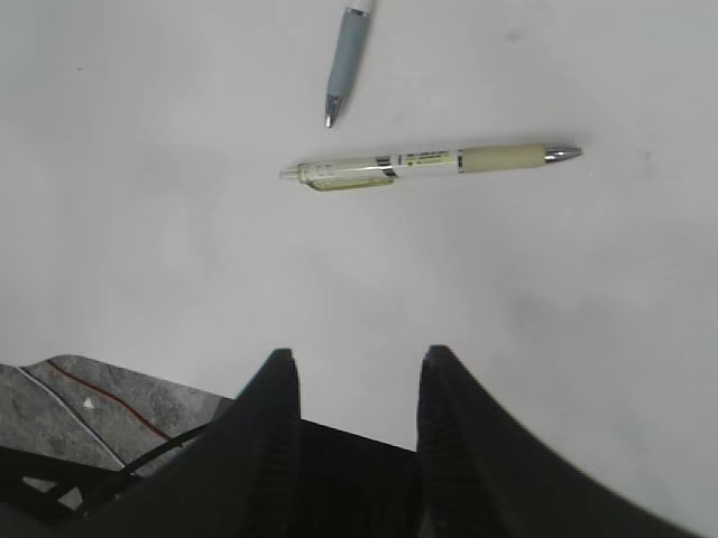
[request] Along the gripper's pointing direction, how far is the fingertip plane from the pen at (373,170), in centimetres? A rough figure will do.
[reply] Roughly 17 cm ahead of the tips.
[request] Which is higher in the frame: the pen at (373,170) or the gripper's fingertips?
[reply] The pen at (373,170) is higher in the frame.
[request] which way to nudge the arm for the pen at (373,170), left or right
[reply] Right, that's it.
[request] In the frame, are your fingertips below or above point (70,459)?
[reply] The fingertips appear above point (70,459) in the frame.
